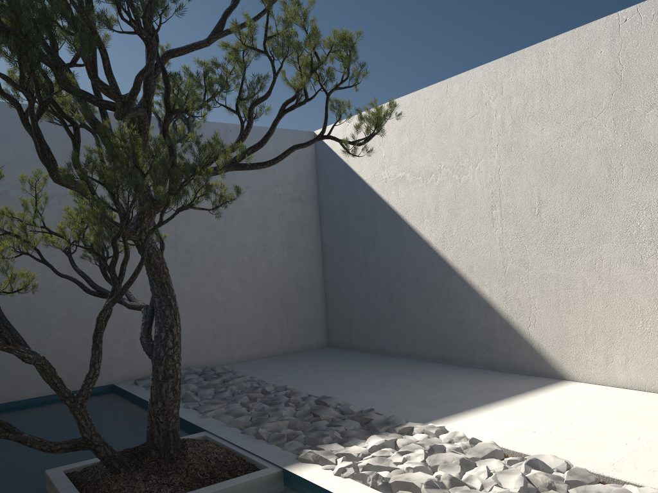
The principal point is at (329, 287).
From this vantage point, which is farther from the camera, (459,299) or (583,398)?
(459,299)

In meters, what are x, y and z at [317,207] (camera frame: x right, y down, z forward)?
(-0.15, -1.03, 7.25)

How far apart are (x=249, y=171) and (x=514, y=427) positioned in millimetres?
4408

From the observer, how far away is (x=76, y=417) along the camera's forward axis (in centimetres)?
281

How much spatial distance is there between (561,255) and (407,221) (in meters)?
1.80

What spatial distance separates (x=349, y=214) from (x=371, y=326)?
1.36 meters

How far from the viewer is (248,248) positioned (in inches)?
263

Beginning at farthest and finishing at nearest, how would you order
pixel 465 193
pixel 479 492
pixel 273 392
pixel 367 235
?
1. pixel 367 235
2. pixel 465 193
3. pixel 273 392
4. pixel 479 492

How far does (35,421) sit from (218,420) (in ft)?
5.50

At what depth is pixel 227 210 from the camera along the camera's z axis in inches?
256

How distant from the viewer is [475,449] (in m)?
3.09

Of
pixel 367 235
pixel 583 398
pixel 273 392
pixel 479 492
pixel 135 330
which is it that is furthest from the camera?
pixel 367 235

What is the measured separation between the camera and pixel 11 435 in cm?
277

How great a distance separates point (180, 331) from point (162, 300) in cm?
20

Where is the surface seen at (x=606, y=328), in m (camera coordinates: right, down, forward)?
(2.12, 0.31, 4.35)

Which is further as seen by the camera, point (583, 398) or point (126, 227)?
point (583, 398)

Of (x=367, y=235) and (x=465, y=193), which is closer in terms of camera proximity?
(x=465, y=193)

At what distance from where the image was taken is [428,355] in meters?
5.90

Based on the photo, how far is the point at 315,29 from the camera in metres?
2.56

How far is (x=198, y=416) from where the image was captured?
428cm

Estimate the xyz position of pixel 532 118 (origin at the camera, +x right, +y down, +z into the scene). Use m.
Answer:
(1.69, -1.40, 4.71)

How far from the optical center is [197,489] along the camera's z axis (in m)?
2.88

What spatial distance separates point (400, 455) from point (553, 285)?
2.36m
